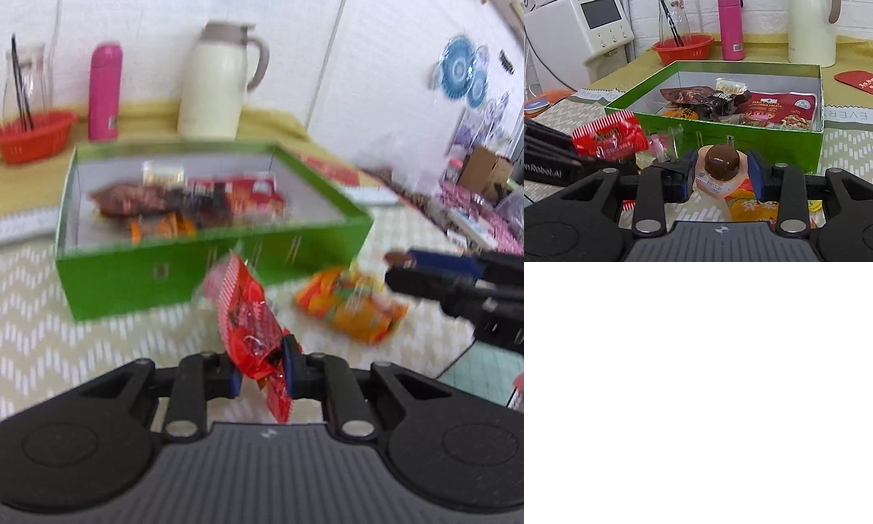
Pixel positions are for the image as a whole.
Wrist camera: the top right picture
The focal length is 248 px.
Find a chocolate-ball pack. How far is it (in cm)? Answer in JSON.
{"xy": [721, 165], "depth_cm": 14.0}
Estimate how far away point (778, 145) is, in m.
0.236
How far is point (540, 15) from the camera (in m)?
0.704
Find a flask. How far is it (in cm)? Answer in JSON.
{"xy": [731, 25], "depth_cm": 66.2}
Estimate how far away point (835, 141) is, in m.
0.307
